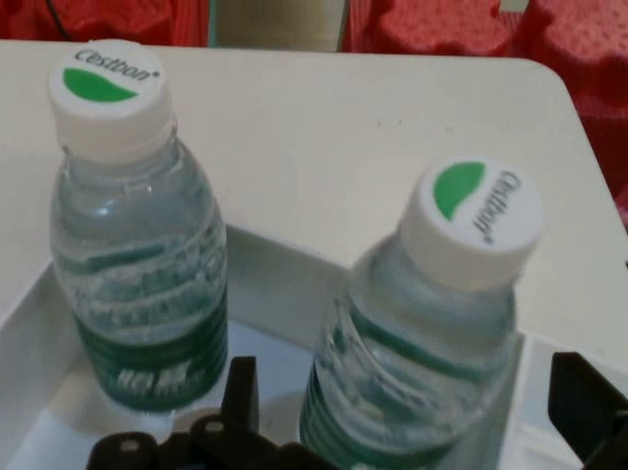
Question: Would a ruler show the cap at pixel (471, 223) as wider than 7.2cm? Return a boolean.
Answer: false

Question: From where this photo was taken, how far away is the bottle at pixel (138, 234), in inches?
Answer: 7.7in.

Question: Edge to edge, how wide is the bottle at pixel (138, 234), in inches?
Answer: Roughly 2.1in.

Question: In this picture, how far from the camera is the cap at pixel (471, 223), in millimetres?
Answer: About 156mm from the camera.

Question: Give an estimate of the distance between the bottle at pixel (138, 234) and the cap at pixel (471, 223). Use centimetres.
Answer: Straight line: 9.5cm.

